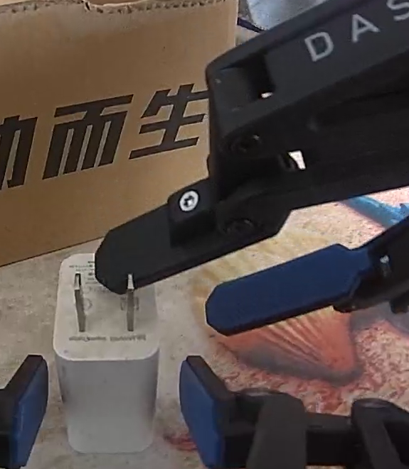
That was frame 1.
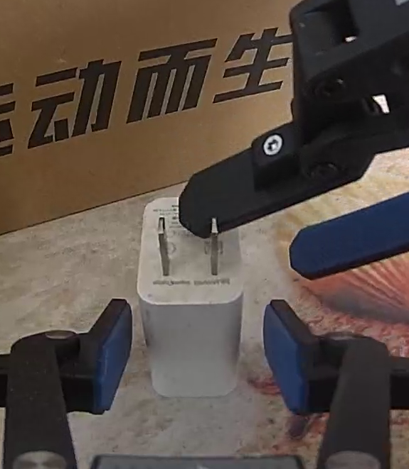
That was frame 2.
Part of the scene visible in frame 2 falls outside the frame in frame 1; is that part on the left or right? left
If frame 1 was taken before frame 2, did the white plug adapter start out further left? yes
